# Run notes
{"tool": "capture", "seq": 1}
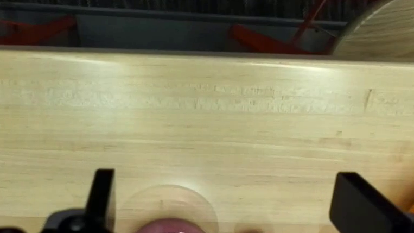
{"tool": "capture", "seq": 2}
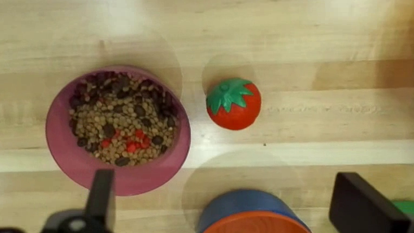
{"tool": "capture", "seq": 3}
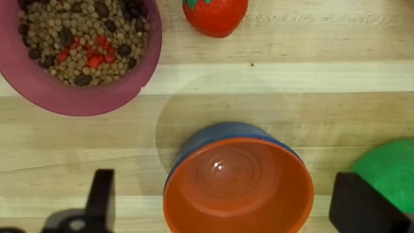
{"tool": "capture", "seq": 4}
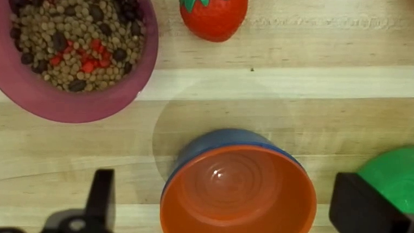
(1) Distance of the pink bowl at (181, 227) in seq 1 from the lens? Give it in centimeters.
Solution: That's 41.8cm.
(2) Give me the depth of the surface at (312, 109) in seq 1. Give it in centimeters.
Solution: It's 42.7cm away.
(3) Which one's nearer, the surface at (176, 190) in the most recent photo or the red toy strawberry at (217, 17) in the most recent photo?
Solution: The red toy strawberry at (217, 17) in the most recent photo.
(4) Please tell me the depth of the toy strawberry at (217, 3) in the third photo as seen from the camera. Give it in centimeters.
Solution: It's about 26.7cm away.
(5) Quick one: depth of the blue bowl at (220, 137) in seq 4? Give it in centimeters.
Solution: It's roughly 31.4cm from the lens.
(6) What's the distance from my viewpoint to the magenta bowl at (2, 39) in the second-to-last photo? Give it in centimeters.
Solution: Depth: 26.8cm.
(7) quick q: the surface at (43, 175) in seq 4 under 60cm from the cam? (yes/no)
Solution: Yes.
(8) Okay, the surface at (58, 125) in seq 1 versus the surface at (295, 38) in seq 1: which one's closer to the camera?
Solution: That would be the surface at (58, 125) in seq 1.
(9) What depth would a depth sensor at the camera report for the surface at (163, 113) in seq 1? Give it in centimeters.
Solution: 40.7cm.
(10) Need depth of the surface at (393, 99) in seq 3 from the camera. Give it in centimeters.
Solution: Close to 35.9cm.
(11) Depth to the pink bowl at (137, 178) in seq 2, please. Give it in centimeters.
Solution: Estimated at 35.7cm.
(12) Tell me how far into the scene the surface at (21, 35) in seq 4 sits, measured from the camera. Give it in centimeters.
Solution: Maybe 28.1cm.
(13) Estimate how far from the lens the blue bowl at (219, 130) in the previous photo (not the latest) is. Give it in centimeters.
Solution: 32.3cm, roughly.
